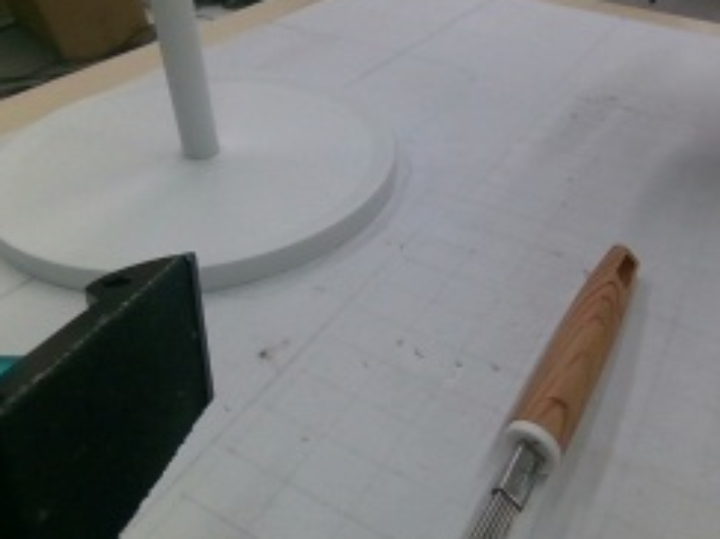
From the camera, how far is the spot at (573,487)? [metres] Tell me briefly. Its depth is about 0.202 m.
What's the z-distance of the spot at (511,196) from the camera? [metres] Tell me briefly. 0.334 m, roughly.
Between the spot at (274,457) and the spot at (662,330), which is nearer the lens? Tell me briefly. The spot at (274,457), I think.
